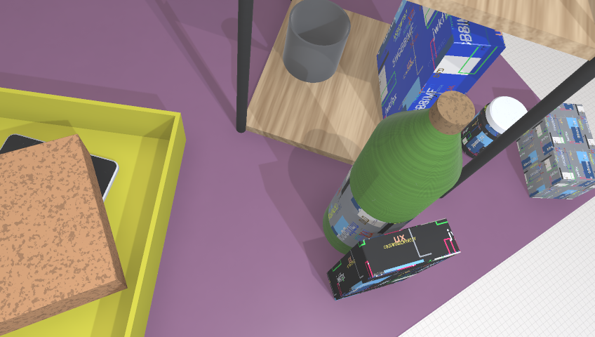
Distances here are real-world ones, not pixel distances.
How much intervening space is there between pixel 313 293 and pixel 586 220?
3.864ft

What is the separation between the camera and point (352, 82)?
0.70 m

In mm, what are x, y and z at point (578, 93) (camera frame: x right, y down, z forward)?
(1000, -266, 1568)

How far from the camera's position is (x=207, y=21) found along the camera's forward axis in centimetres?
72.4

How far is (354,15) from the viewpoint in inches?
29.68

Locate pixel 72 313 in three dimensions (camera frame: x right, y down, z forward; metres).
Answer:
(-0.265, 0.171, 0.520)

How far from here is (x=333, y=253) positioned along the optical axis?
23.40 inches

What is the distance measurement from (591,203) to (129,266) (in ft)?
4.64

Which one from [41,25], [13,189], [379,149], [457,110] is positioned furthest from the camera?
[41,25]

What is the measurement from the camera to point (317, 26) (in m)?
0.69

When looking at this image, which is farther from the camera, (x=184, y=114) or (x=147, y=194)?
(x=184, y=114)

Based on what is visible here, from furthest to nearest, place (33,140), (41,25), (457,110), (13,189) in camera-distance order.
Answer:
(41,25)
(33,140)
(13,189)
(457,110)

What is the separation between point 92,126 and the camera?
1.990ft

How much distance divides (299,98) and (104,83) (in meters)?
0.29

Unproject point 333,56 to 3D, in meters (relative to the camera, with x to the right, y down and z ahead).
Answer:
(0.052, -0.162, 0.638)

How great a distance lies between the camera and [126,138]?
61.8cm

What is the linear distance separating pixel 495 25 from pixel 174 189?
1.396ft

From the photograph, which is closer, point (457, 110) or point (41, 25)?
point (457, 110)

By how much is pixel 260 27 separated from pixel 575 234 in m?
1.17

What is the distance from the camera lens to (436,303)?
0.59 m

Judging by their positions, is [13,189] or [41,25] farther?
[41,25]

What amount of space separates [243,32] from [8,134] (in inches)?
14.88

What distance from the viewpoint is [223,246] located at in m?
0.58
